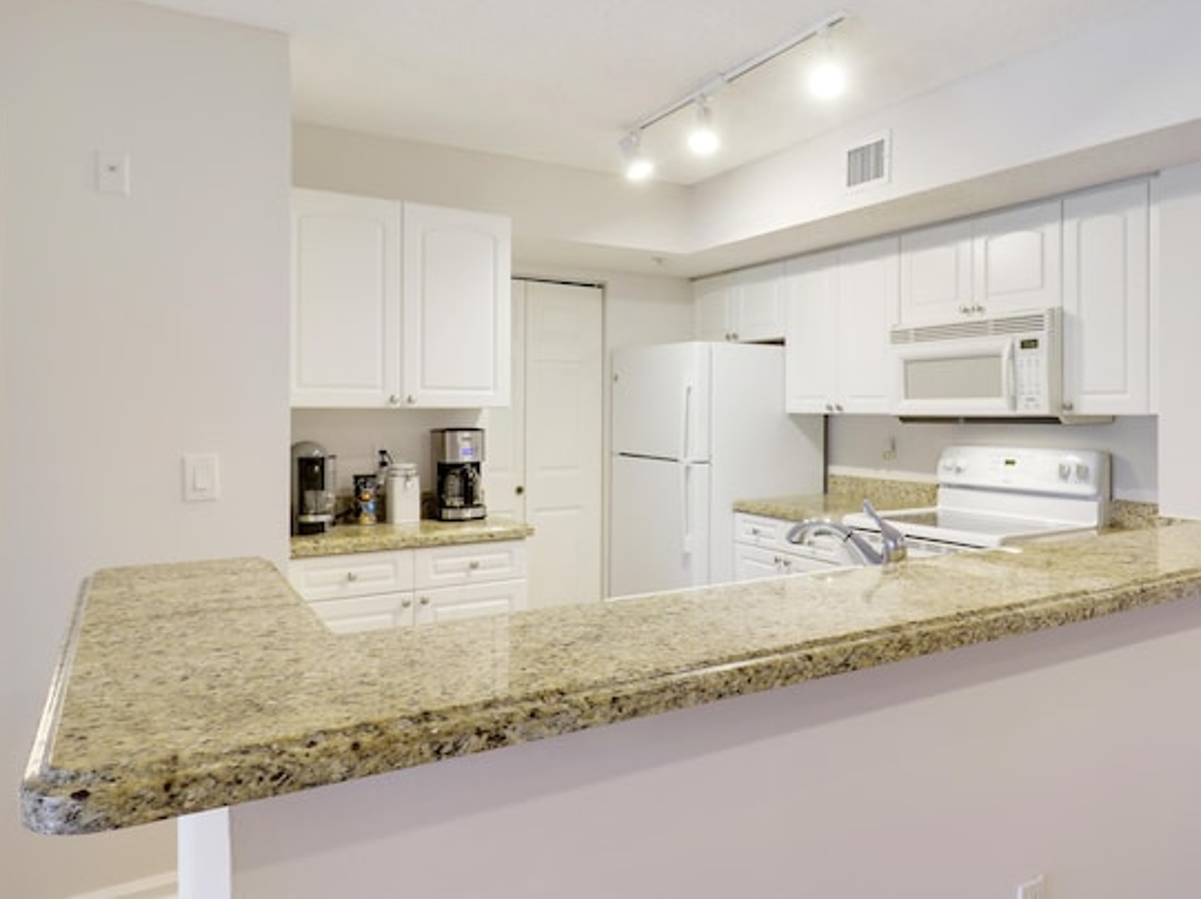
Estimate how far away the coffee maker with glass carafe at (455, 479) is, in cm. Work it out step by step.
Edge pixels: (457, 427), (460, 520)
Actual size ≈ 39.5 cm
Apparent size = √((460 - 457)² + (520 - 427)²) = 93 px
Focal length ≈ 850 px
Distance from the camera = focal length · actual size / apparent size = 850 · 39.5 / 93 = 361.0 cm
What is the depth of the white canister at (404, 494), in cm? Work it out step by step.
Edge pixels: (401, 462), (404, 526)
Actual size ≈ 25.8 cm
Apparent size = √((404 - 401)² + (526 - 462)²) = 64 px
Distance from the camera = focal length · actual size / apparent size = 850 · 25.8 / 64 = 342.7 cm
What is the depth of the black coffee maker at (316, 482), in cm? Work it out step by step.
Edge pixels: (313, 441), (313, 534)
Actual size ≈ 35.0 cm
Apparent size = 534 - 441 = 93 px
Distance from the camera = focal length · actual size / apparent size = 850 · 35.0 / 93 = 319.9 cm
